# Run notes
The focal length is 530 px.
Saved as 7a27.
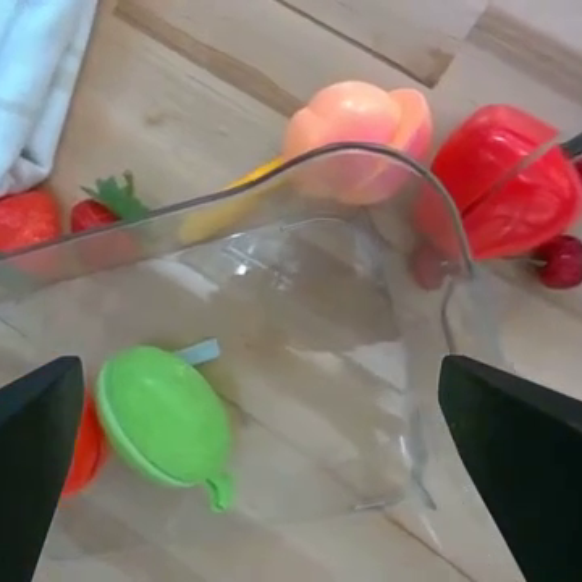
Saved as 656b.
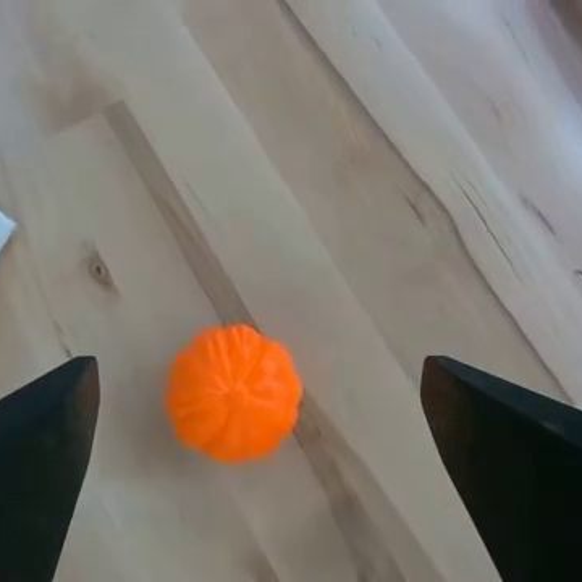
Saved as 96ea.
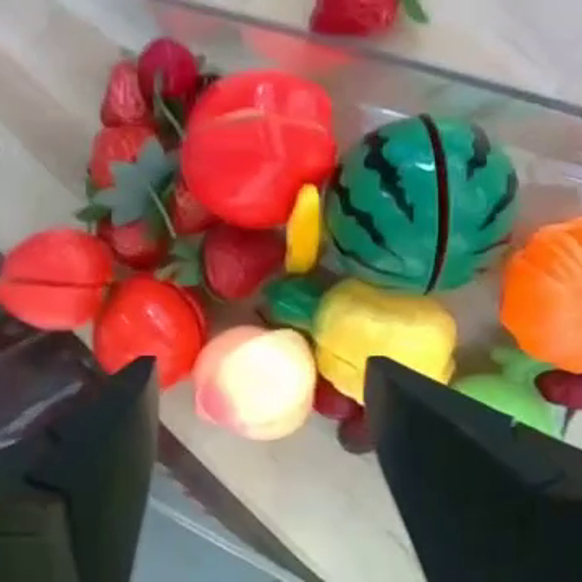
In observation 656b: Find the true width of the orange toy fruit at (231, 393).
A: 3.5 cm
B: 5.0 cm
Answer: B
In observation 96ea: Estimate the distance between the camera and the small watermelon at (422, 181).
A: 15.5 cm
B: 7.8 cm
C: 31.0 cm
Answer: A
